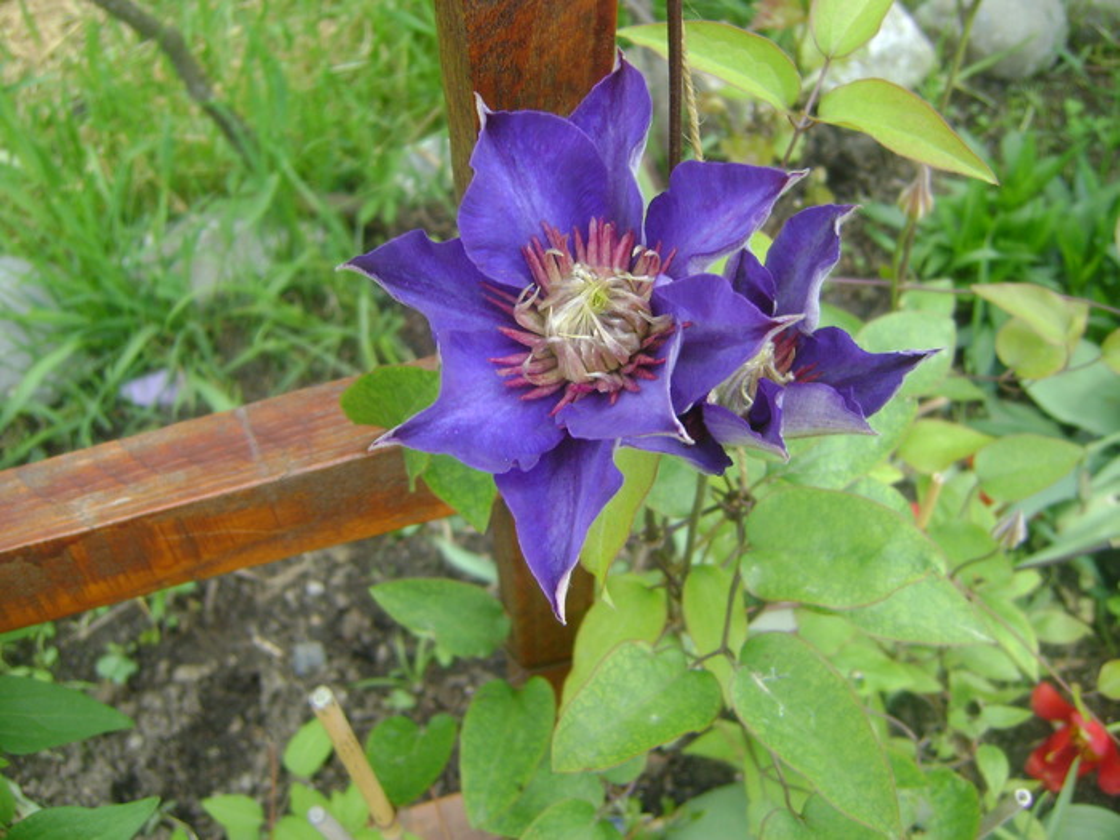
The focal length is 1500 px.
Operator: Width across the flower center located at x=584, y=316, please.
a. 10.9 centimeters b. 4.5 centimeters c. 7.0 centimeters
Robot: b
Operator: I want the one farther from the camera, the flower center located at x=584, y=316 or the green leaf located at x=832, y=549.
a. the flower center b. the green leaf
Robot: b
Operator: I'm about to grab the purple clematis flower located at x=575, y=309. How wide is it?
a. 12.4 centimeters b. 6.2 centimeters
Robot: a
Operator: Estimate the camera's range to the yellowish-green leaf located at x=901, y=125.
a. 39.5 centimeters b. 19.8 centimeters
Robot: a
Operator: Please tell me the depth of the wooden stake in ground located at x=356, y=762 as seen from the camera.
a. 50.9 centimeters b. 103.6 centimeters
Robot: a
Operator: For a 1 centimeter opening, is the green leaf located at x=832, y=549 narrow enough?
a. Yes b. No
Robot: b
